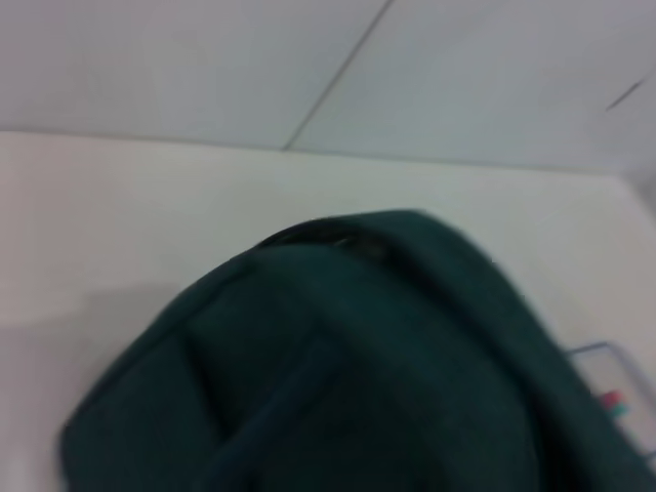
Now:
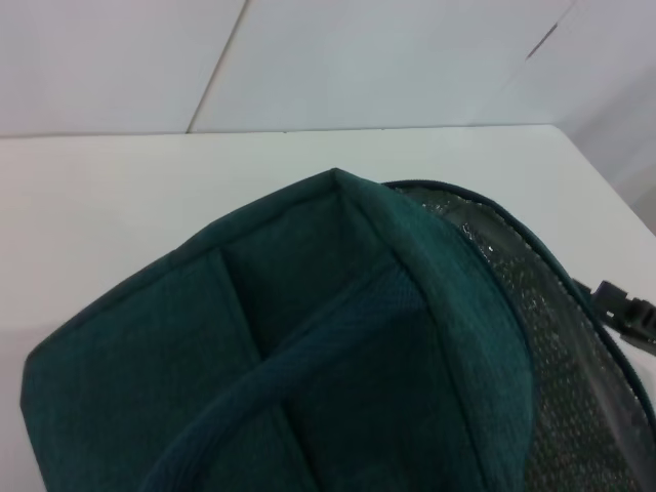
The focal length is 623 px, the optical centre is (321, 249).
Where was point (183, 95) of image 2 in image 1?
[291, 115]
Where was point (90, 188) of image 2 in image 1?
[200, 193]
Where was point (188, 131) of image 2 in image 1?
[286, 147]
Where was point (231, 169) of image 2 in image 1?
[322, 188]
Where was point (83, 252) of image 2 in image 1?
[192, 254]
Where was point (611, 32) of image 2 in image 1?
out of view
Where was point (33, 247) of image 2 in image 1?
[149, 244]
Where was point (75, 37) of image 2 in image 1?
[212, 53]
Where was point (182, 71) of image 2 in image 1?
[296, 92]
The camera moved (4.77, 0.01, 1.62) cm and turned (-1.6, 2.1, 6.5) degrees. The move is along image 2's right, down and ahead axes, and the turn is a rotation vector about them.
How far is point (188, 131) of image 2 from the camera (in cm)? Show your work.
Same point in image 1: (286, 147)
Lens distortion: small
Without the rotation = (286, 147) rotated by (1.6, -2.1, -6.5) degrees = (250, 135)
Shift in x = 250 - 188 = 62 px
Pixels from centre = 250 - 321 = -71 px
Depth = (focal length × move right - pixels from centre × move ahead) / shift = (623 × 4.77 - (-71) × 1.62) / 62 = (2971.71 - (-115.02)) / 62 = 3086.73 / 62 = 49.8 cm
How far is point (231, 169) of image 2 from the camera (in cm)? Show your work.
Same point in image 1: (322, 188)
Lens distortion: small
Without the rotation = (322, 188) rotated by (1.6, -2.1, -6.5) degrees = (291, 172)
Shift in x = 291 - 231 = 60 px
Pixels from centre = 291 - 321 = -30 px
Depth = (focal length × move right - pixels from centre × move ahead) / shift = (623 × 4.77 - (-30) × 1.62) / 60 = (2971.71 - (-48.6)) / 60 = 3020.31 / 60 = 50.3 cm
